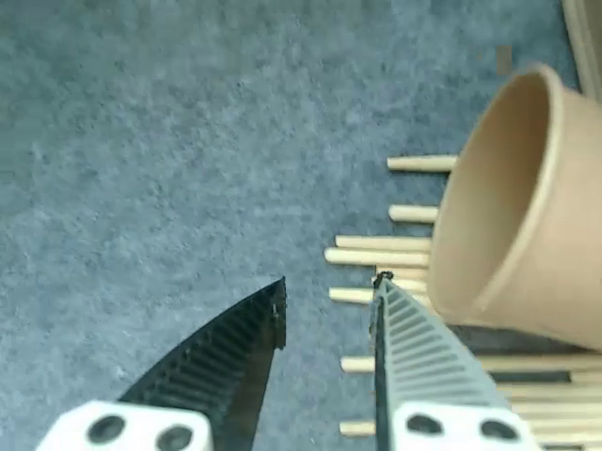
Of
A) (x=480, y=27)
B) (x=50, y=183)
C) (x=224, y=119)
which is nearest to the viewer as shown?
(x=480, y=27)

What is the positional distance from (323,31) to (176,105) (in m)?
0.070

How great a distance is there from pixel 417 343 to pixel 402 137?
95mm

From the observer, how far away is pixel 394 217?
0.560 ft

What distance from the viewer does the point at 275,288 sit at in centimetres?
13.0

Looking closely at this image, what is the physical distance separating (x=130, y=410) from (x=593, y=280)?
103mm

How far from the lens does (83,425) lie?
0.073 meters

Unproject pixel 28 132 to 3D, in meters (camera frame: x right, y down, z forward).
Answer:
(-0.130, -0.044, 0.203)

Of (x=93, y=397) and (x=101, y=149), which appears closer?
(x=101, y=149)

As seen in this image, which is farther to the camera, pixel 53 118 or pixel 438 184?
pixel 53 118

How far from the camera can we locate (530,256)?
97 millimetres

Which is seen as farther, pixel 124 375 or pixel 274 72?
pixel 124 375

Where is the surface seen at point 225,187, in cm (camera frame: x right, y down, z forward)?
(-3.3, -1.7, 18.8)

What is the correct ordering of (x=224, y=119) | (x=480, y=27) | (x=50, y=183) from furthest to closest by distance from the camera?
(x=50, y=183)
(x=224, y=119)
(x=480, y=27)

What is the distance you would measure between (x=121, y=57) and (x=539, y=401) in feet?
0.747

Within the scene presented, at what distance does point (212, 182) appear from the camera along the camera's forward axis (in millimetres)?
188

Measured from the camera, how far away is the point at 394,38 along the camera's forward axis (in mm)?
164

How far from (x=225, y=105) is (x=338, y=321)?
10.6cm

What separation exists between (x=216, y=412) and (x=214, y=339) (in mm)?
24

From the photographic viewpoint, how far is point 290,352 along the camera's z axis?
0.638ft

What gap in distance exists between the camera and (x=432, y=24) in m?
0.160

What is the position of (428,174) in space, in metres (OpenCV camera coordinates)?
(0.051, -0.020, 0.170)

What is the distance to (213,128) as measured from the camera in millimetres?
184
